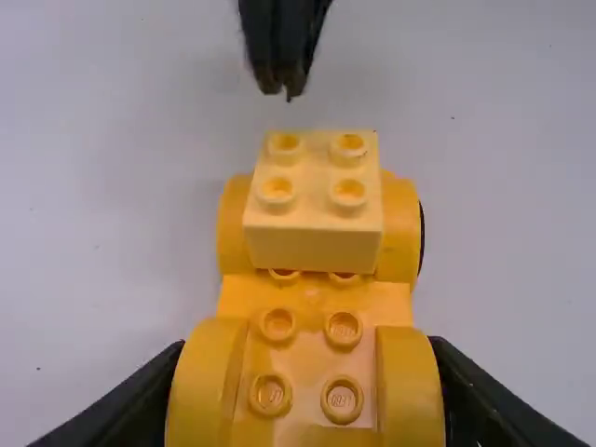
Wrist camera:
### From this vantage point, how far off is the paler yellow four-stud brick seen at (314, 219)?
8.5 centimetres

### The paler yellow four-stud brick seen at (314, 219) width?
3.3 centimetres

